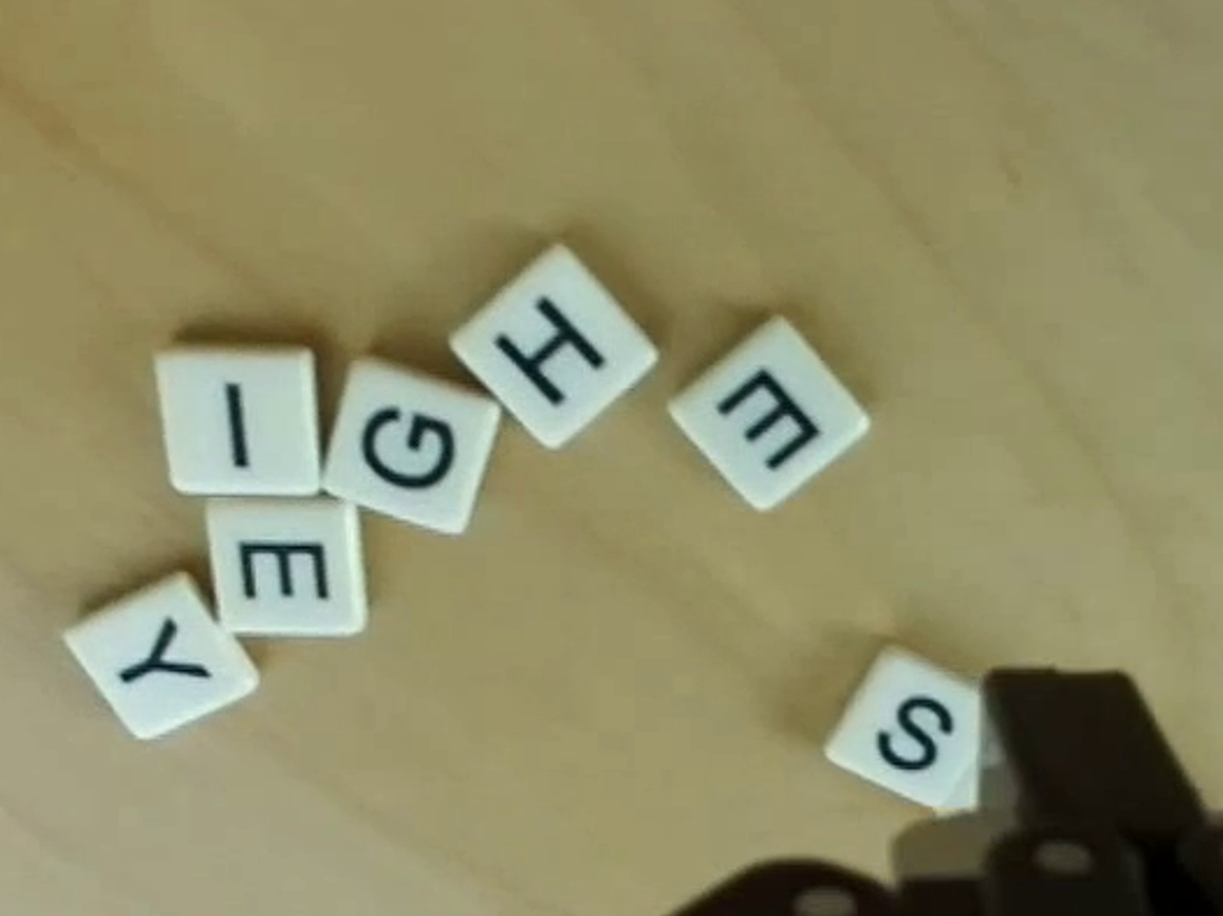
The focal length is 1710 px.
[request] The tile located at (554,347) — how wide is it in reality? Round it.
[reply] 2 centimeters.
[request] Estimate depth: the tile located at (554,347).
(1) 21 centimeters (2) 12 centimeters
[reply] 1
